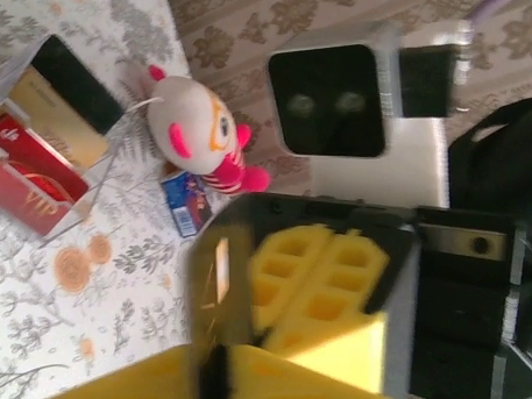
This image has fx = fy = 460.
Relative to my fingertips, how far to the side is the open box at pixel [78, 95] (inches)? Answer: Maybe 4.0 inches to the left.
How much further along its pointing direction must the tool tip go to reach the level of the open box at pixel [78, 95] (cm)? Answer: I'd say 29.0 centimetres.
